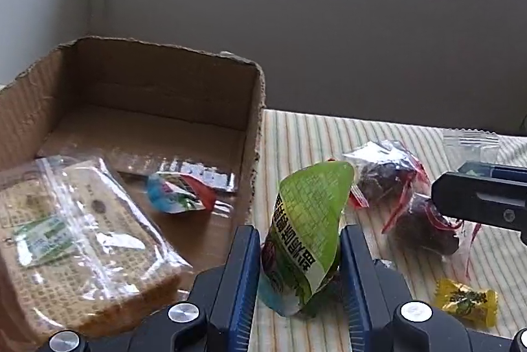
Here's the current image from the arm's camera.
Judging by the photo, is the green snack pouch more to the left or more to the right than the small yellow candy?
=> left
in the photo, does the green snack pouch have to go down or up to get to the small yellow candy?
=> down
hey, quick one: if someone slid the small yellow candy over to the green snack pouch, would it be getting closer to the camera or farther from it?
=> closer
